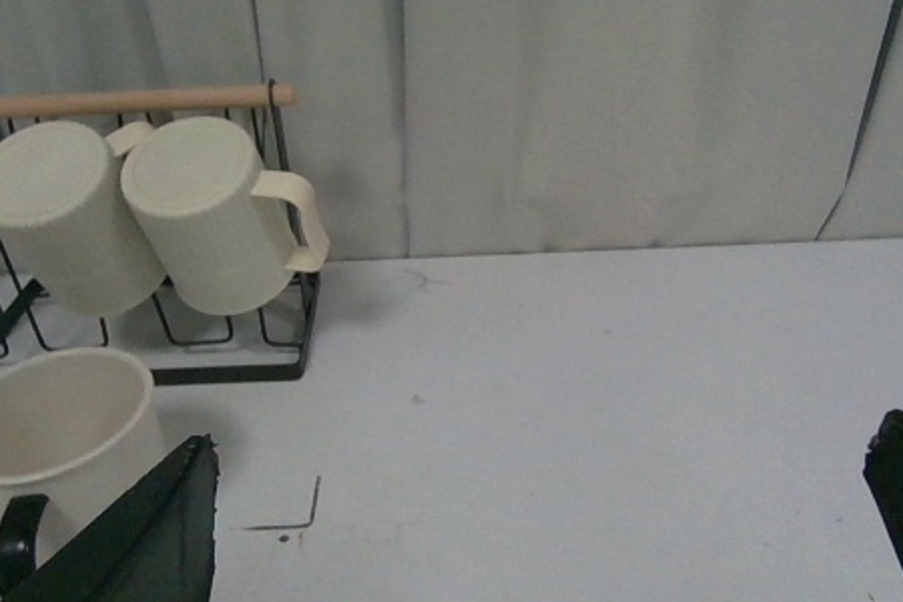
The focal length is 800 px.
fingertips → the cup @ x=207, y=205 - 352 mm
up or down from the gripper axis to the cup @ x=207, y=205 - down
